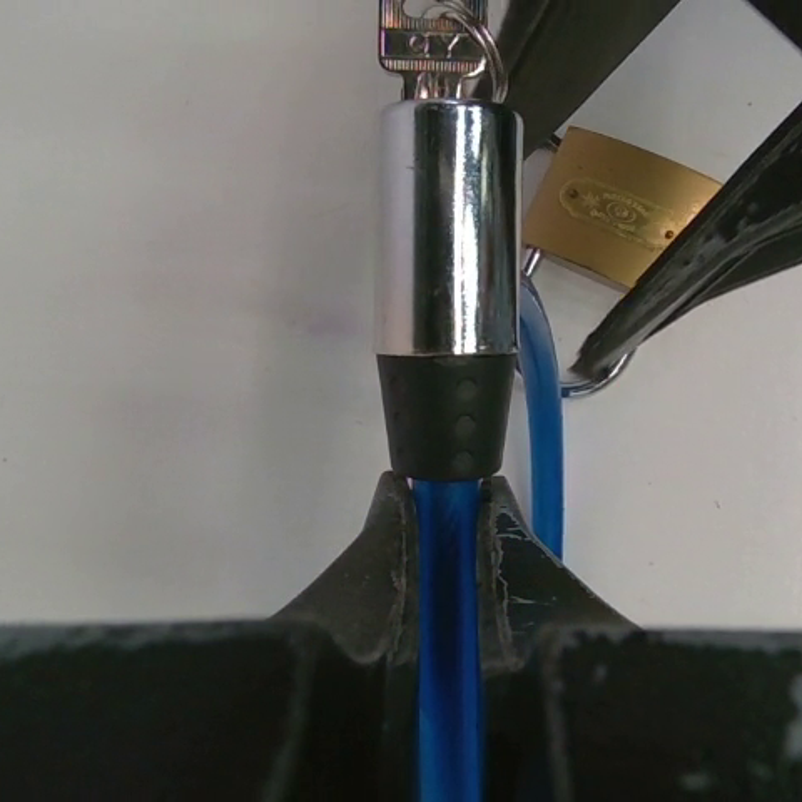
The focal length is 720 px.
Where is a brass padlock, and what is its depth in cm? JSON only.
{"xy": [619, 196], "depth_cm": 27.2}
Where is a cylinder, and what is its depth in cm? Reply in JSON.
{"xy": [451, 141], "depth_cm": 10.7}
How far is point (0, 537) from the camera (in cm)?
34.4
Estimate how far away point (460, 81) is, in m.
0.113
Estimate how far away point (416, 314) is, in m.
0.111
